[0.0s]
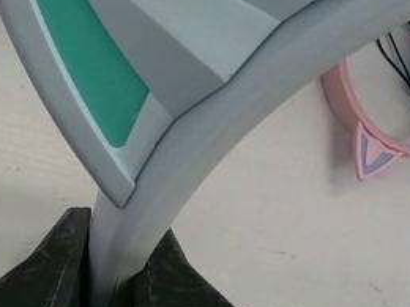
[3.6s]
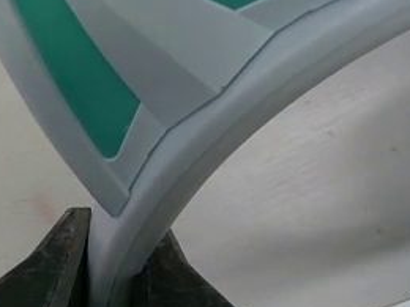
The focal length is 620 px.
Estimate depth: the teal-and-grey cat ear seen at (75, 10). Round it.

8 cm

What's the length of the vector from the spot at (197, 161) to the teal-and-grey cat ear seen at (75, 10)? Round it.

3 cm

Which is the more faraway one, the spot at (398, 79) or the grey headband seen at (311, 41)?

the spot at (398, 79)

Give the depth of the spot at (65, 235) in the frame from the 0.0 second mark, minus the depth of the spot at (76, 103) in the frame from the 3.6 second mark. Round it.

4 cm

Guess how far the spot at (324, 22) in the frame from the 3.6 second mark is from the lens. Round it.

8 cm

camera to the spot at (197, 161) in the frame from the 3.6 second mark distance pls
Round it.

9 cm

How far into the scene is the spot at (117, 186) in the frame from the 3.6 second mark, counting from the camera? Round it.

9 cm

